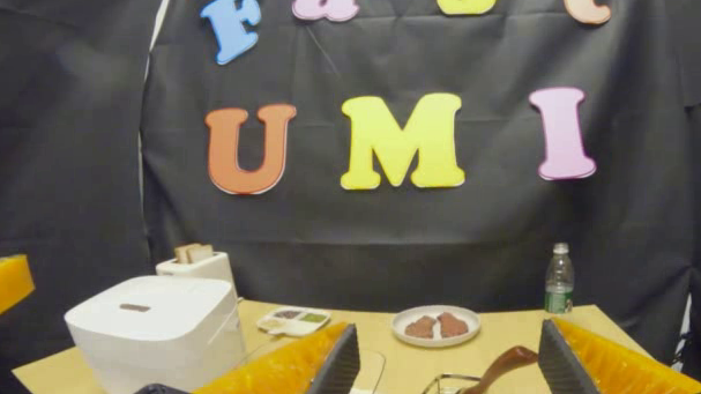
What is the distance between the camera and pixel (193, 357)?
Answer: 40.4 centimeters
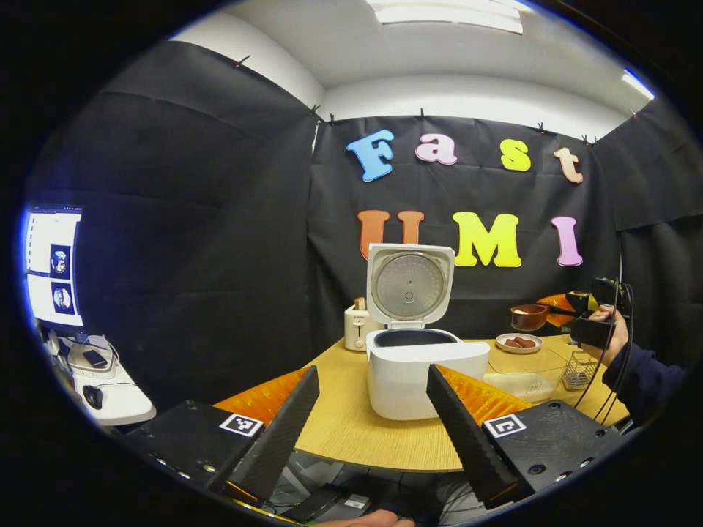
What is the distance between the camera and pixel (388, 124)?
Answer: 113.8 centimeters
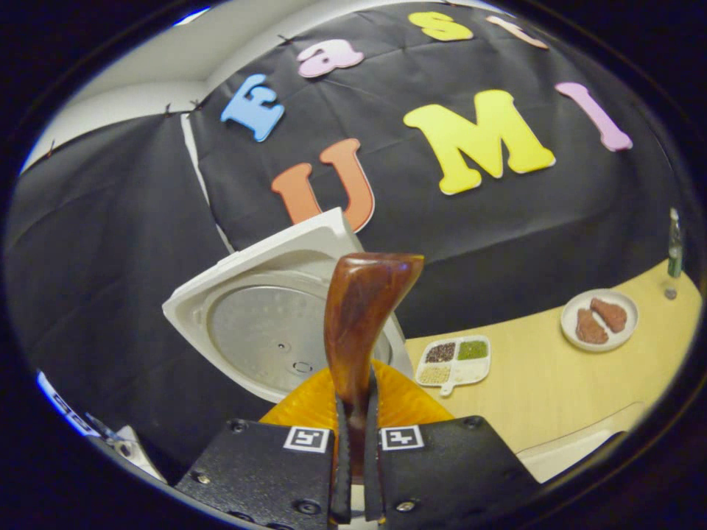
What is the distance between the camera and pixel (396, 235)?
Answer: 60.4 centimeters
